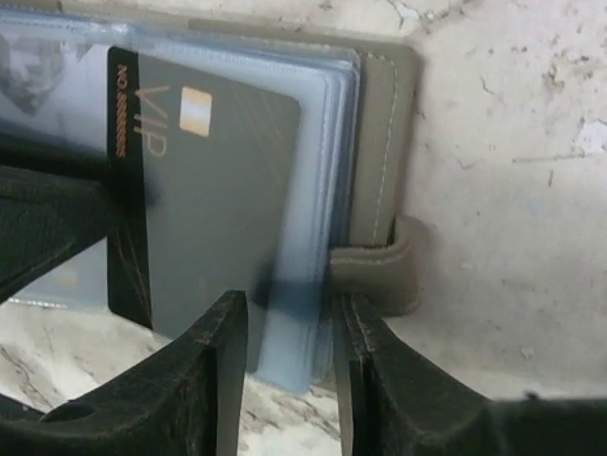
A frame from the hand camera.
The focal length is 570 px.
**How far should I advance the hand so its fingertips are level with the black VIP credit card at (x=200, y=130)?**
Around 0.031 metres to go.

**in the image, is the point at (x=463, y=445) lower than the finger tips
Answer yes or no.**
Yes.

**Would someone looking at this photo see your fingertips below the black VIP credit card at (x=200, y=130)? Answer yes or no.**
Yes.

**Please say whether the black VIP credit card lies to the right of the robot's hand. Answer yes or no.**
No

